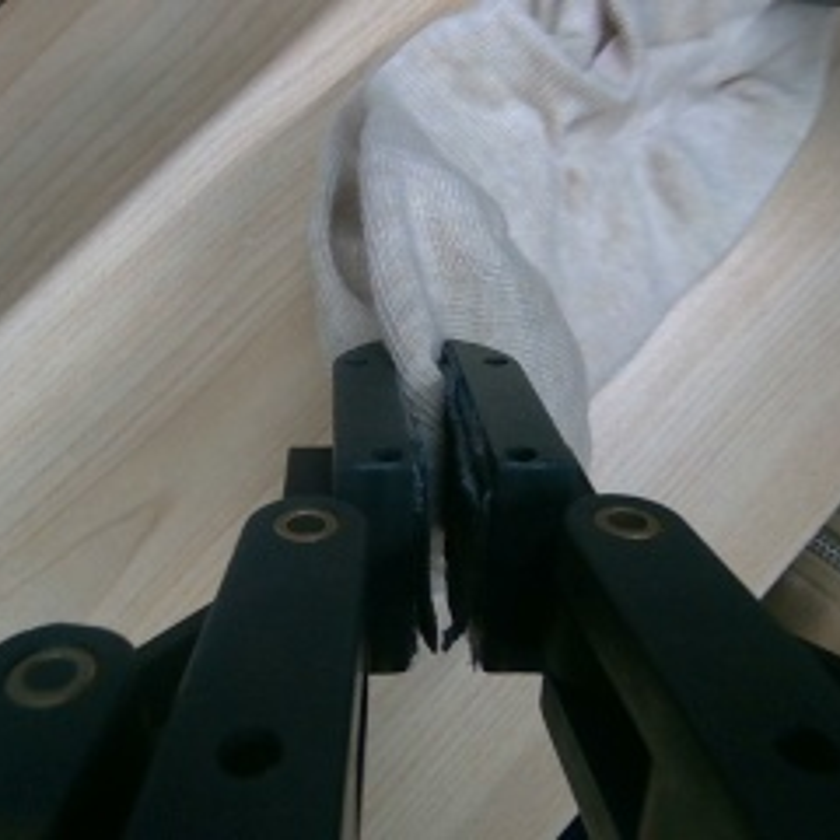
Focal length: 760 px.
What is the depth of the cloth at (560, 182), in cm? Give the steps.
Physical span ~ 9.0 cm
Endpoints: (383, 63), (699, 277)
Span in pixels = sqrt((699 - 383)**2 + (277 - 63)**2) = 382 px
Depth = focal length * physical span / span in pixels = 760 * 9.0 / 382 = 17.9 cm
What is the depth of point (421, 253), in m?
0.13
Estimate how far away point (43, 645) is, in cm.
6.3
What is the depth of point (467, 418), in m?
0.10
